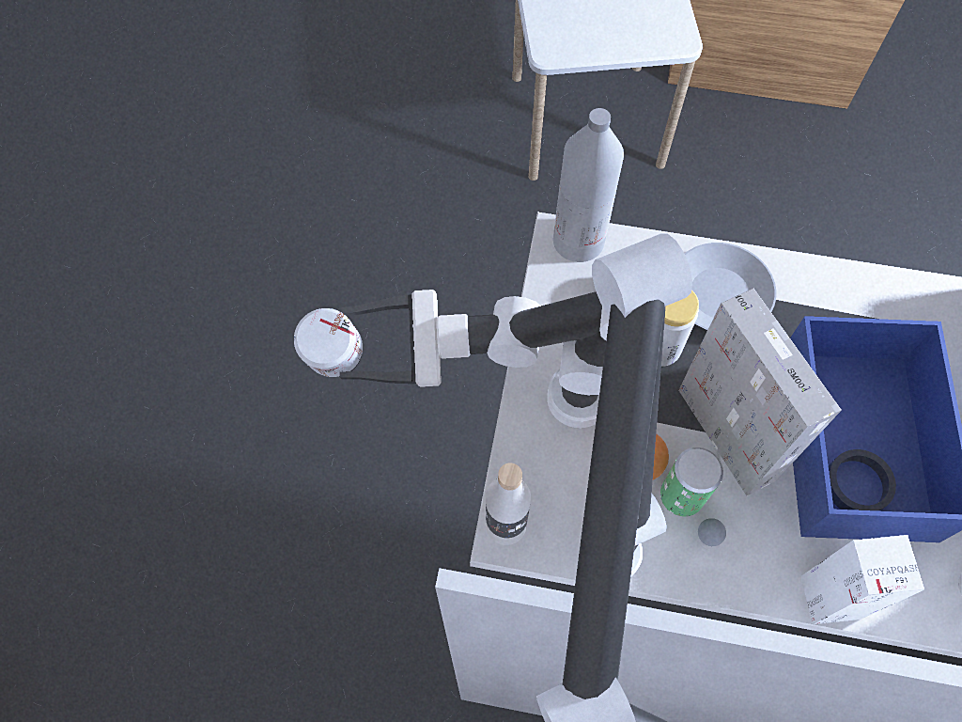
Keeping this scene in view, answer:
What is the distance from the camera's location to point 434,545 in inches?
86.01

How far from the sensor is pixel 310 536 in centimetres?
219.5

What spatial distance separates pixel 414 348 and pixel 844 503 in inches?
26.18

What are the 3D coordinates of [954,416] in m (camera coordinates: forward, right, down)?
(1.269, 0.665, 0.078)

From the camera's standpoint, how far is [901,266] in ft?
8.276

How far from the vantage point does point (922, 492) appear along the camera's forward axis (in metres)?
1.341

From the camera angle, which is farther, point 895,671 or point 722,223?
point 722,223

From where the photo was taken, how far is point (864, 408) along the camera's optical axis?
1.400 meters

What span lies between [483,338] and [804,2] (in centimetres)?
170.7

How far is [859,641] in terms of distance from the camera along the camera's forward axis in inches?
82.12

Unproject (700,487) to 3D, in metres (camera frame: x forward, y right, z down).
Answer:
(1.222, 0.297, 0.171)

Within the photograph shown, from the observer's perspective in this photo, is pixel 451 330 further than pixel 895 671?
Yes

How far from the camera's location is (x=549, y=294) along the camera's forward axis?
149.3 cm

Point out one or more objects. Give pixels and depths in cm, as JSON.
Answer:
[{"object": "jar", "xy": [328, 342], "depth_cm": 130.9}, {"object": "can", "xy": [691, 481], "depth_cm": 122.6}]

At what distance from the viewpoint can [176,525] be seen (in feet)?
7.245

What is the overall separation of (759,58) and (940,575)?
1817 mm

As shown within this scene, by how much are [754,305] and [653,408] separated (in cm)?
32.4

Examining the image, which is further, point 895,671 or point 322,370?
point 322,370
